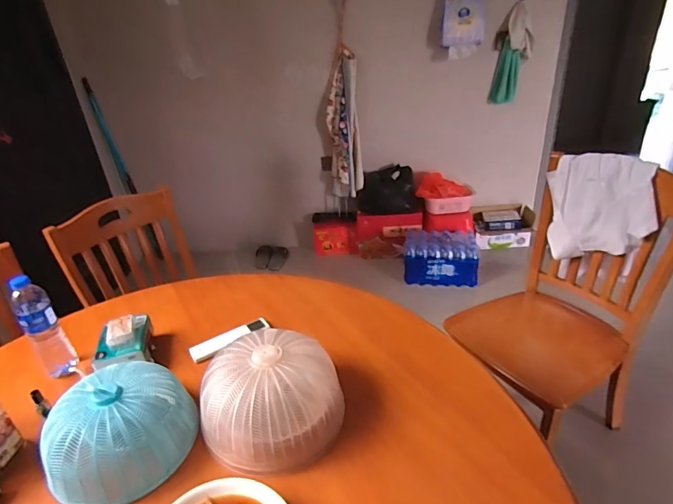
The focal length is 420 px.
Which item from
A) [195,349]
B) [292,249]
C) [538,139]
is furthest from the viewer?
[292,249]

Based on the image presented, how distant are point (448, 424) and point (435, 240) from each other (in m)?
1.681

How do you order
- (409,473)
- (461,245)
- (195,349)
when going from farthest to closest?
1. (461,245)
2. (195,349)
3. (409,473)

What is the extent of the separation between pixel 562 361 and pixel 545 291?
0.814 ft

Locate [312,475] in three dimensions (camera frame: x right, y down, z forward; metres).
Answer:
(-0.037, 0.335, 0.625)

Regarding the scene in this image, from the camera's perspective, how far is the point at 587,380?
1.250 metres

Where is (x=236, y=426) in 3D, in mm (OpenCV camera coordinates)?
(-150, 262, 618)

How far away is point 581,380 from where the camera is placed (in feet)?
4.129

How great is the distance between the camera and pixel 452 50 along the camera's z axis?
2129 millimetres

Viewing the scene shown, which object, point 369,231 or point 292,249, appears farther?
point 292,249

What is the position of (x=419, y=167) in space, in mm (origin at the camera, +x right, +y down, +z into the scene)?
(502, -516, 2602)

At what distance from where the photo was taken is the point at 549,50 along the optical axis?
84.90 inches

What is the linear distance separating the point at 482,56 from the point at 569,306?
147.2 centimetres

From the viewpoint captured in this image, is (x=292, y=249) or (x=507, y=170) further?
(x=292, y=249)

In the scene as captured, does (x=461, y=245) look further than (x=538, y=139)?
No

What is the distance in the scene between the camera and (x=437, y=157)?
2.555m

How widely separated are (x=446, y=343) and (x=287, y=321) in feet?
1.181

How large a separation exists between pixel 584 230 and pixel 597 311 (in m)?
0.262

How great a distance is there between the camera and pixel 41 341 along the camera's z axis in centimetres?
81.5

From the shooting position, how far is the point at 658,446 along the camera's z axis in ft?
5.952

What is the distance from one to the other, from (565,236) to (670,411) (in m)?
1.063

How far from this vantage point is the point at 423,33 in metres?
2.260

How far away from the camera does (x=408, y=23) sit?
2242mm
